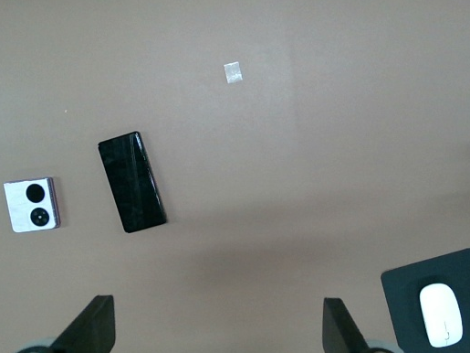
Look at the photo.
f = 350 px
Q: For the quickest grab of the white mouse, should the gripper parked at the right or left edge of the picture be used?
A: Right
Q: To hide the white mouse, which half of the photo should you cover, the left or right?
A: Right
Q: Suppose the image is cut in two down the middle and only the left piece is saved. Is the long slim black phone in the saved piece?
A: Yes
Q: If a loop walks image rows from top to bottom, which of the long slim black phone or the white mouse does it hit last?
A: The white mouse
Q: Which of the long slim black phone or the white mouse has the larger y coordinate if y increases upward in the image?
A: The long slim black phone
